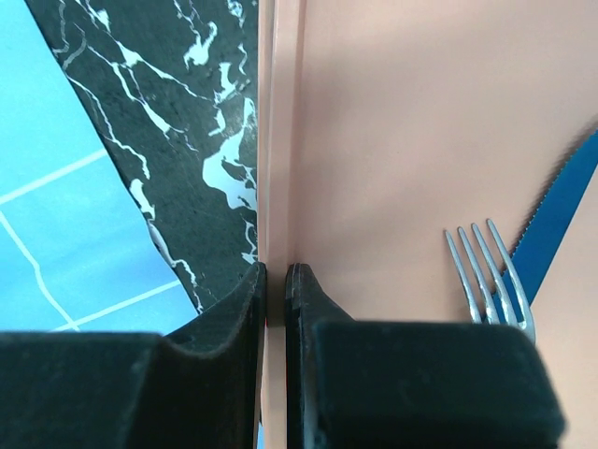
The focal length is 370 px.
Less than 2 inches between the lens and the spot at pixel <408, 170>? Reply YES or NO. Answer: NO
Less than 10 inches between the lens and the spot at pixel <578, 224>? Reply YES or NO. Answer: YES
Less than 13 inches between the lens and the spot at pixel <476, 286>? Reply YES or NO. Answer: YES
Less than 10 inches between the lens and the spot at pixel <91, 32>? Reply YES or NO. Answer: YES
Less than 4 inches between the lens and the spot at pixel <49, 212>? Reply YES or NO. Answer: NO
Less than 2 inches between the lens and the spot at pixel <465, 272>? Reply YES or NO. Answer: NO
